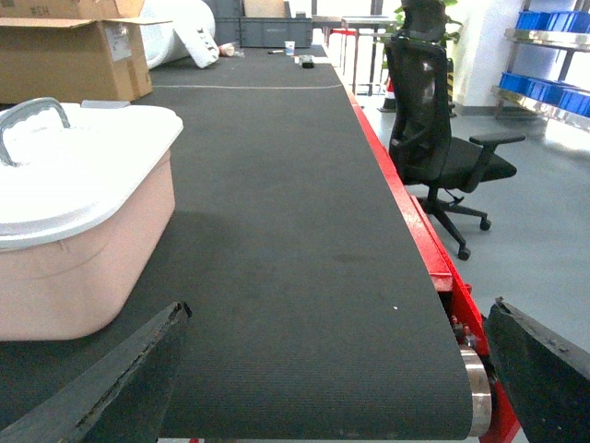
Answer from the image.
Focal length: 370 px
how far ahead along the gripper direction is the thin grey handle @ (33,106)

Around 32.2 cm.

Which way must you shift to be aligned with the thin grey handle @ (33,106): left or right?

Left.

